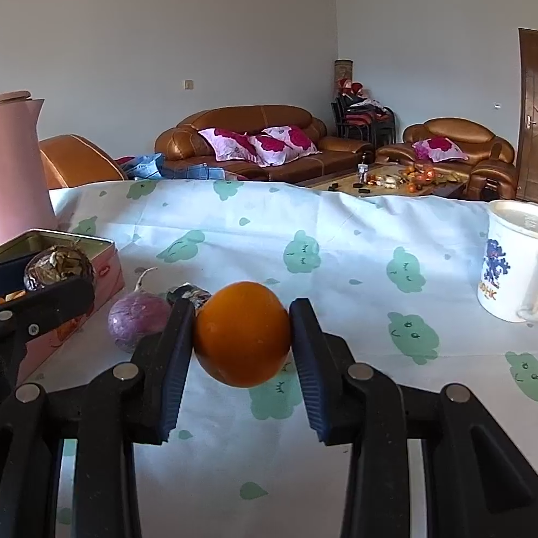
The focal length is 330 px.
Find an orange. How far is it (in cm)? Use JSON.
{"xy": [242, 334], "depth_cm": 10.3}
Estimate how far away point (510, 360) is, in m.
0.19
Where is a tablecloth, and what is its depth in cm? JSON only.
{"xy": [308, 472], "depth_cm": 14.0}
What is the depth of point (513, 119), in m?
2.72
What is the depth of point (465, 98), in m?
3.10
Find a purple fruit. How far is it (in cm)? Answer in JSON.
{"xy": [139, 322], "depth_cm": 21.6}
